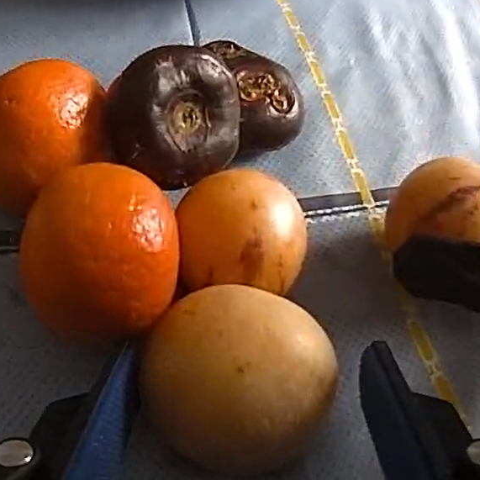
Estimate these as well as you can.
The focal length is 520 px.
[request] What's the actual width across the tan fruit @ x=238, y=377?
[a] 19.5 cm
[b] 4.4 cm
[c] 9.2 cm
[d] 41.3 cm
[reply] b
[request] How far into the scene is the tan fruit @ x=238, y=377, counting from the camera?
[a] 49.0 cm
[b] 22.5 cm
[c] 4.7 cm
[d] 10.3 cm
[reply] d
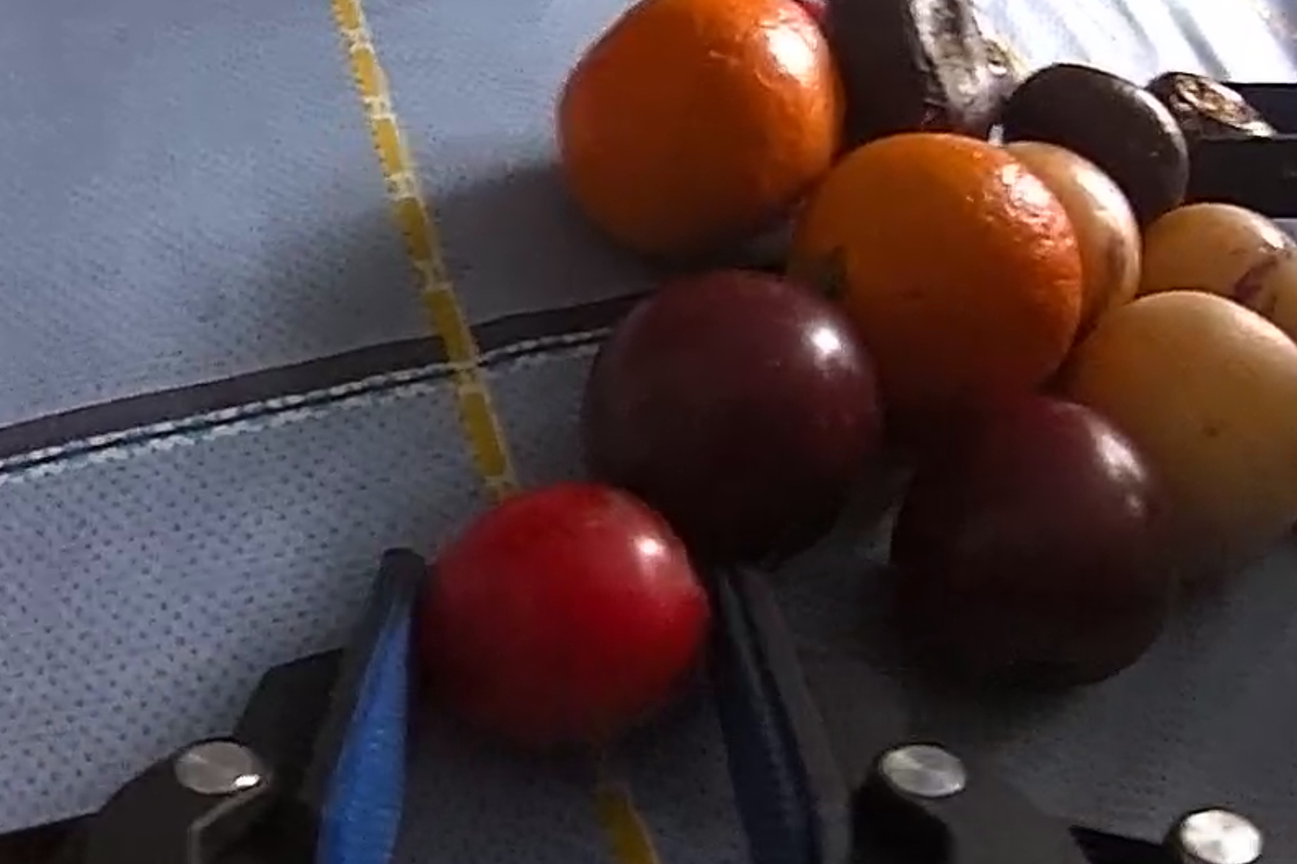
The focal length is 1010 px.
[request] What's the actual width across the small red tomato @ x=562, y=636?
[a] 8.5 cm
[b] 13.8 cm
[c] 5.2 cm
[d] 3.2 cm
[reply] d
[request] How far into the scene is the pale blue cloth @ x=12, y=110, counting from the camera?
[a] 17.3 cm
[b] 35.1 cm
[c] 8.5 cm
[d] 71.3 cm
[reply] a
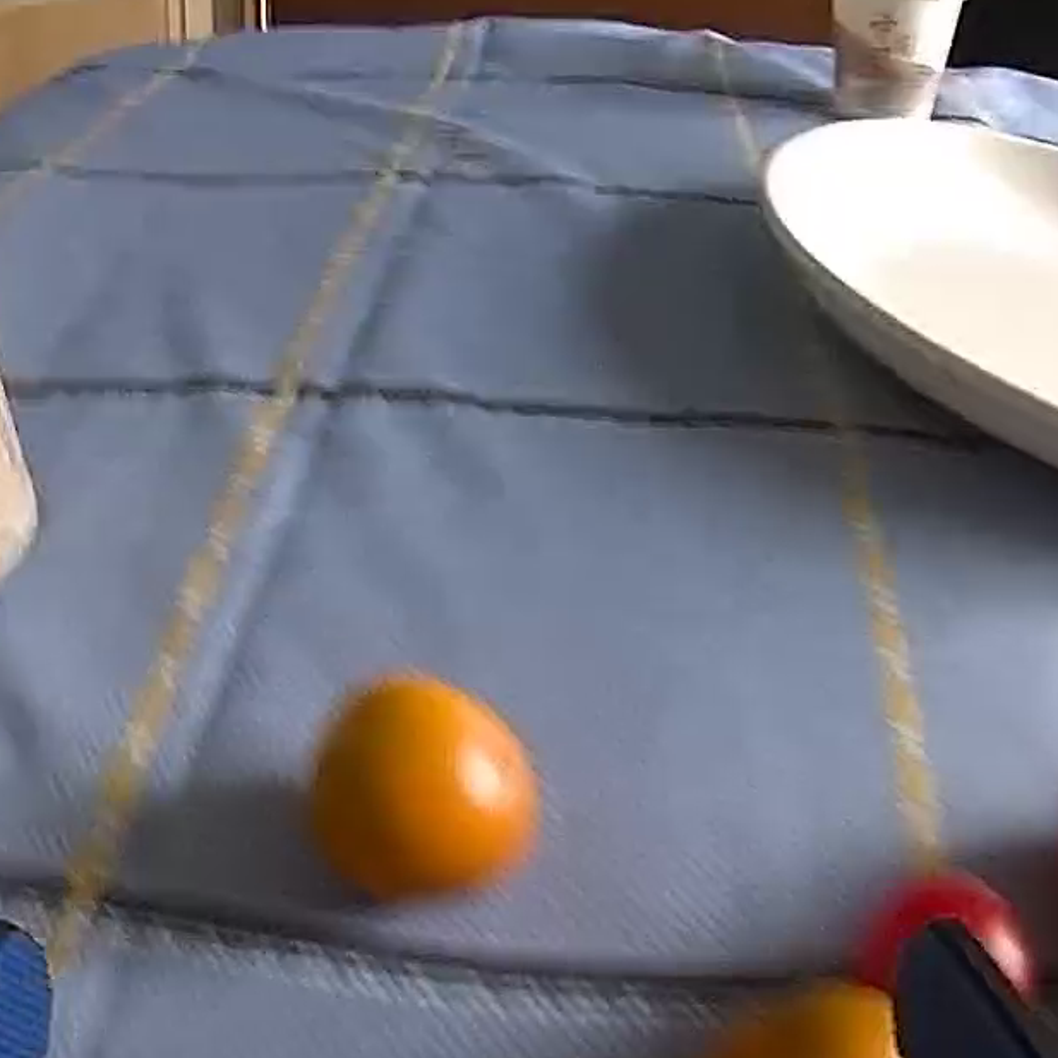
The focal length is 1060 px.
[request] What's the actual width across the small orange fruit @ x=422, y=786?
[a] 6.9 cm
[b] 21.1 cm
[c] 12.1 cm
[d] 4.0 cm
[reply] d
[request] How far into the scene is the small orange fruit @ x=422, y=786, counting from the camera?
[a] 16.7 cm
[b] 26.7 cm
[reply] a
